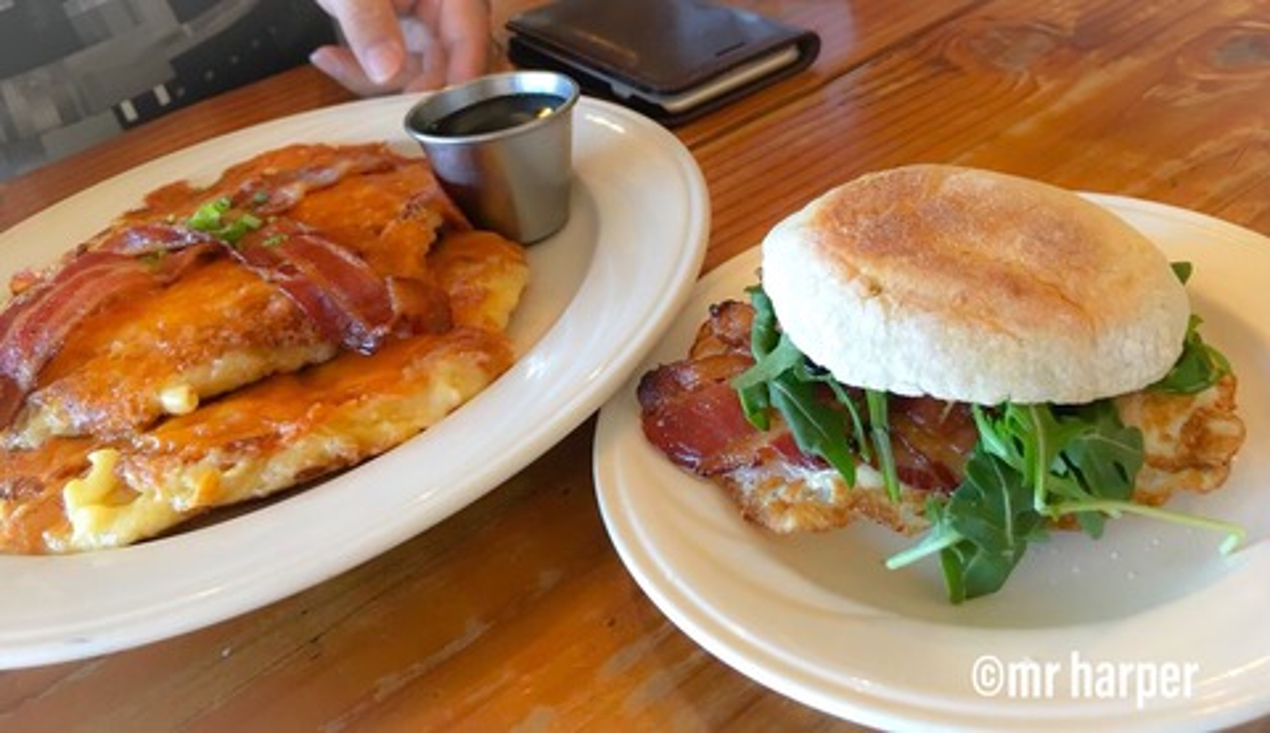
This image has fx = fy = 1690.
**Question:** Given 7 inches, is the crispy bacon strip at 739,445 nearer the camera than that? Write 1 for yes and 0 for no.
**Answer:** 0

**Question:** How far off is the breakfast sandwich at 951,374 from whoever took this picture? Roughly is fine.
**Answer:** 14 inches

**Question:** From the viewpoint of this shot, is the arugula leaf at 795,392 under 7.1 inches away? Write 1 for yes and 0 for no.
**Answer:** 0

**Question:** Estimate depth: the spot at 612,469. Roughly is fine.
**Answer:** 15 inches

**Question:** which one is more distant the spot at 969,371 or the spot at 339,435
**Answer:** the spot at 339,435

**Question:** From this vantage point, how far off is the spot at 477,432? Roughly is fine.
**Answer:** 16 inches

